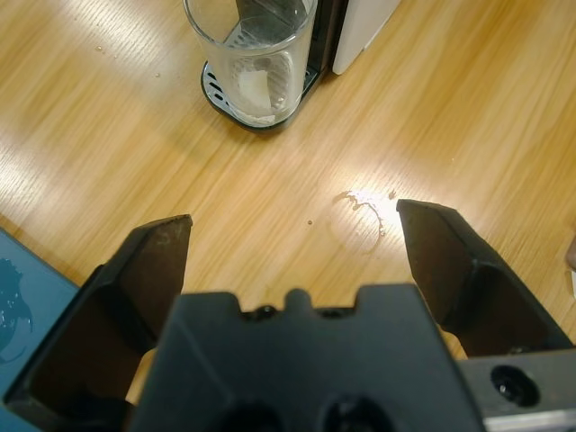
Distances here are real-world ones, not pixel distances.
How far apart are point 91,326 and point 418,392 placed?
0.248 ft

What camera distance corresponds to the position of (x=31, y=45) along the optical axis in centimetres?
24.5

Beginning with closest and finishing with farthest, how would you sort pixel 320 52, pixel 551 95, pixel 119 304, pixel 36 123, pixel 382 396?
pixel 382 396
pixel 119 304
pixel 320 52
pixel 36 123
pixel 551 95

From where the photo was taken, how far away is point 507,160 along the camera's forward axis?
0.826ft

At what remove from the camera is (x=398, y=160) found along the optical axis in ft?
0.81

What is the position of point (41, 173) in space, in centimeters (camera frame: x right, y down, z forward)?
(-22.7, -5.4, 23.5)

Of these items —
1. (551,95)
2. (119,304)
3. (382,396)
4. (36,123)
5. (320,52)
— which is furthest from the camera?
(551,95)

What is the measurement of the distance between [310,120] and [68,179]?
224mm

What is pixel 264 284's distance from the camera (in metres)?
0.23

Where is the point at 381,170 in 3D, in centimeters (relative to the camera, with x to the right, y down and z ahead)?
(8.0, -5.8, 24.7)

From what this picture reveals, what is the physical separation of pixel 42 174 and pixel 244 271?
0.661ft

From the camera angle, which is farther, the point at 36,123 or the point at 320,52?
the point at 36,123

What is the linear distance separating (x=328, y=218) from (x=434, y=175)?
10.7 centimetres

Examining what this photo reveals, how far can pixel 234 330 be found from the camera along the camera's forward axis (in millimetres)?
51

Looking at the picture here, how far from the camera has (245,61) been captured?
0.14 metres

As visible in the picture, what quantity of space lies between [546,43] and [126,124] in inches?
16.90

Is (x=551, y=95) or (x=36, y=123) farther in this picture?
(x=551, y=95)

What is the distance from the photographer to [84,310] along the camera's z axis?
66mm

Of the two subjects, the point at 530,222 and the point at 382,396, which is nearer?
the point at 382,396

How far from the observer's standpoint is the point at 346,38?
20.3 centimetres

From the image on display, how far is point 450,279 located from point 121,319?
0.10m

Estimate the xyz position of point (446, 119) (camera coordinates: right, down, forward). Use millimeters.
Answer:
(145, -109, 254)

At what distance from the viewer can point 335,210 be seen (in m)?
0.24
